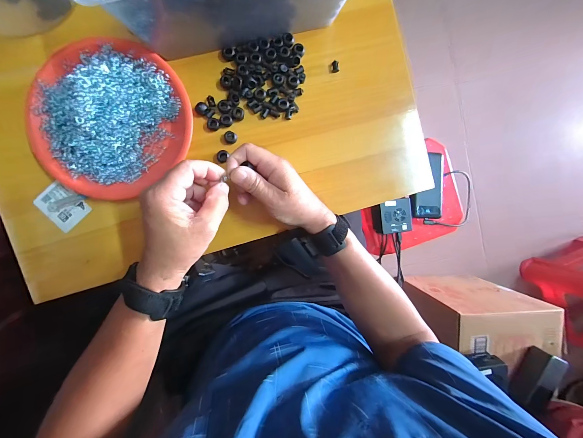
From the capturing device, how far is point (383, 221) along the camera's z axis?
0.58 meters

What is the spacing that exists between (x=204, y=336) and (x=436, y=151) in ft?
2.04

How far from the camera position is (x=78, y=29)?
1.152ft

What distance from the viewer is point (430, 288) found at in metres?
0.77

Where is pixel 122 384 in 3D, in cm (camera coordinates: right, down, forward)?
(-17.5, 17.0, 26.9)

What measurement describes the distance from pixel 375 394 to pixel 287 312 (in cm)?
17.5

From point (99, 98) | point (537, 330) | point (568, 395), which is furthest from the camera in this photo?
point (568, 395)

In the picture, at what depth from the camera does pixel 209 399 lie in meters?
0.27

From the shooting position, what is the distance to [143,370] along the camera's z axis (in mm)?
291

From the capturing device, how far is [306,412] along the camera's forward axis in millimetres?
242

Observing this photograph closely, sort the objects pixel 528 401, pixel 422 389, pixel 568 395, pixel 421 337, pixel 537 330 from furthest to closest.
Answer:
pixel 568 395 > pixel 537 330 > pixel 528 401 > pixel 421 337 > pixel 422 389

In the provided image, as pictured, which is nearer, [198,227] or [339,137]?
[198,227]

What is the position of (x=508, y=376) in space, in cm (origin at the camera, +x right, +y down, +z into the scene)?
(47.8, 34.7, 57.5)

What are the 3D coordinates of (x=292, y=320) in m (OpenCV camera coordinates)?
(0.001, 0.146, 0.376)

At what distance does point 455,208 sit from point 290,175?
52.0cm

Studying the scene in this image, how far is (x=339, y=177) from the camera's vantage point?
0.40m

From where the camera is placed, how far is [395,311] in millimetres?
345

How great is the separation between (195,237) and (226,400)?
0.17m

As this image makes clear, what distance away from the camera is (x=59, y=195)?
35.6 cm

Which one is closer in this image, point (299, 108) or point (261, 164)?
point (261, 164)

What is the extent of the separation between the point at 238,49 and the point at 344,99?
0.534 ft

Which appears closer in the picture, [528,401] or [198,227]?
[198,227]

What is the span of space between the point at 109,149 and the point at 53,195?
4.34 inches
